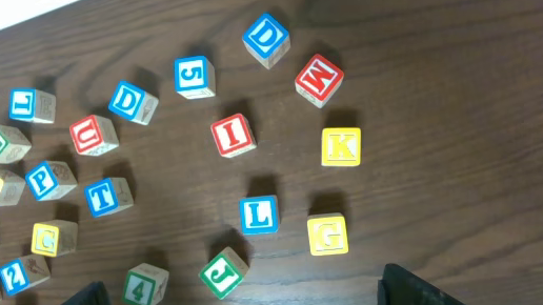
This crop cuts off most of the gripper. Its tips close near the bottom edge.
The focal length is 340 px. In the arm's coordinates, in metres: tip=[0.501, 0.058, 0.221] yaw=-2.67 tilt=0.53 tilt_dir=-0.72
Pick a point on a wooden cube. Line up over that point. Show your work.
Wooden cube: pixel (145, 287)
Where the gripper would land: (286, 229)
Gap right in the image ≈ -0.126 m
Gap up in the image ≈ -0.055 m
Image right, in the arm's axes = (cos(yaw), sin(yaw)) = (cos(-2.67), sin(-2.67)) = (-0.891, -0.454)
Image up, in the arm's axes = (-sin(yaw), cos(yaw)) = (0.454, -0.891)
Move = gap right × image right + gap up × image up = -0.126 × (-0.891, -0.454) + (-0.055) × (0.454, -0.891) = (0.087, 0.106) m
Goal = tip + move = (0.501, 0.058) + (0.087, 0.106) = (0.588, 0.164) m
Distance to move = √(0.087² + 0.106²) = 0.137 m
Lined up before moving (within 0.02 m)? 0.137 ≥ 0.02, so no
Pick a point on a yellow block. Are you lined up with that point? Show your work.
Yellow block: pixel (341, 139)
Where the gripper would land: (286, 229)
Gap right in the image ≈ 0.046 m
Gap up in the image ≈ 0.077 m
Image right, in the arm's axes = (cos(yaw), sin(yaw)) = (cos(-2.67), sin(-2.67)) = (-0.891, -0.454)
Image up, in the arm's axes = (-sin(yaw), cos(yaw)) = (0.454, -0.891)
Move = gap right × image right + gap up × image up = 0.046 × (-0.891, -0.454) + 0.077 × (0.454, -0.891) = (-0.006, -0.089) m
Goal = tip + move = (0.501, 0.058) + (-0.006, -0.089) = (0.495, -0.031) m
Distance to move = √((-0.006)² + (-0.089)²) = 0.089 m
Lined up (within 0.02 m)? 0.089 ≥ 0.02, so no
